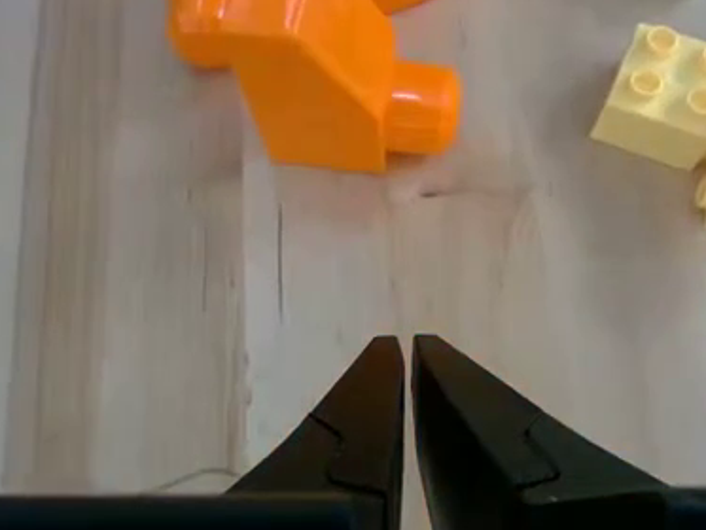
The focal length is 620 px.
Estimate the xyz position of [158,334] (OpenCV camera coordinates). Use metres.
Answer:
(-0.058, 0.021, 0.184)

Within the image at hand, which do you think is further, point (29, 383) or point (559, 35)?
point (559, 35)

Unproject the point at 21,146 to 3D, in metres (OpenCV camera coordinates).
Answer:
(-0.114, -0.041, 0.212)

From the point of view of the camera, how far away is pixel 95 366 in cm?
18.3

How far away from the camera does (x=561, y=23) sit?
0.684ft

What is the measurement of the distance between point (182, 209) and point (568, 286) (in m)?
0.121

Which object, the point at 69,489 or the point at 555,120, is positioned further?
the point at 555,120

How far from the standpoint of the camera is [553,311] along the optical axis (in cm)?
17.5

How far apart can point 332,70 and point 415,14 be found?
0.079 m

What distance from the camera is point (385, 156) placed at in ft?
0.647

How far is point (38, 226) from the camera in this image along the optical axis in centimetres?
20.1

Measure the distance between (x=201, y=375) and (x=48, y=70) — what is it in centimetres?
12.9

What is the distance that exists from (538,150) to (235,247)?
99mm

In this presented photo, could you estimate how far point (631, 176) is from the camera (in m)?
0.187

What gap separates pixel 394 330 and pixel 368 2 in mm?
90

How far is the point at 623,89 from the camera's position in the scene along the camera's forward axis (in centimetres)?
17.5

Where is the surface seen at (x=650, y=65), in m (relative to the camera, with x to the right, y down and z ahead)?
(0.086, -0.058, 0.177)

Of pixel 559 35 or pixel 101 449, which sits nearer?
pixel 101 449

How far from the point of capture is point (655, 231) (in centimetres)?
18.0

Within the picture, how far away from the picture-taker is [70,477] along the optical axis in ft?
0.565

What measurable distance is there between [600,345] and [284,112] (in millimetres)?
109
